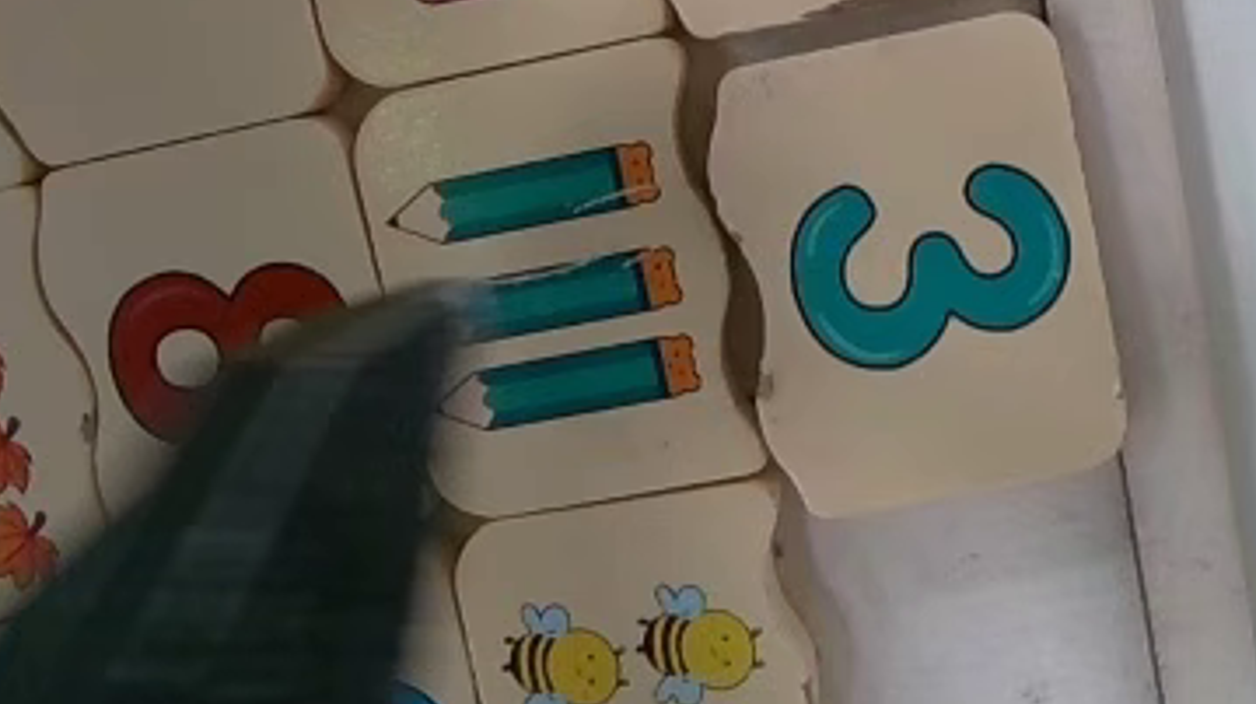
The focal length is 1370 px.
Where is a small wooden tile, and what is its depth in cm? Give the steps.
Position in the image: (533, 183)
Opposite edges: (509, 70), (603, 497)
Size in pixels = sqrt((603 - 509)**2 + (497 - 70)**2) = 437 px
True size ~ 3.5 cm
Distance = focal length * true size / size in pixels = 1370 * 3.5 / 437 = 11.0 cm
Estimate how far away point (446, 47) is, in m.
0.105
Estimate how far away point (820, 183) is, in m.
0.103
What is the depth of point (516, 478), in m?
0.110
